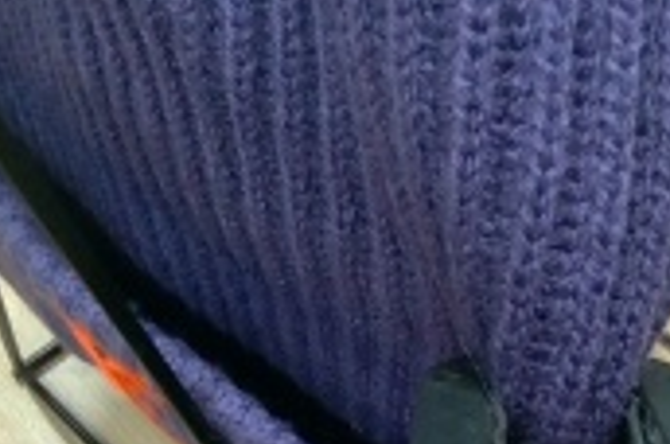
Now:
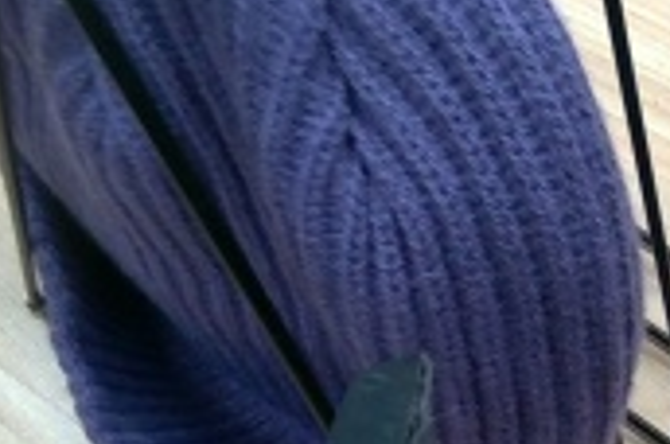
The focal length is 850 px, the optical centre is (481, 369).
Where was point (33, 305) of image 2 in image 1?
[17, 374]
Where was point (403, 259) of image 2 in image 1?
moved
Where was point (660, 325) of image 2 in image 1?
hidden
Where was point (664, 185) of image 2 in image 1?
hidden
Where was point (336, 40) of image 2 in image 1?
moved
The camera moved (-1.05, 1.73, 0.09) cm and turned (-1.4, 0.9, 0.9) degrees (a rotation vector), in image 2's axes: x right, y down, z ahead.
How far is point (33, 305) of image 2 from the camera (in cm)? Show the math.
Same point in image 1: (17, 374)
Lens distortion: small
With the camera's turn undone = (17, 374) rotated by (1.4, -0.9, -0.9) degrees = (-1, 361)
Shift in y = 361 − 305 = 56 px
Pixels from centre = 361 − 369 = -8 px
Depth = (focal length × move down − pixels from centre × move ahead) / shift = (850 × 1.73 − (-8) × 0.09) / 56 = (1470.5 − (-0.72)) / 56 = 1471.22 / 56 = 26.3 cm
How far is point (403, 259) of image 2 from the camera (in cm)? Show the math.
Same point in image 1: it moved, so can't triangulate
Depth by eye ≈ 11.8 cm
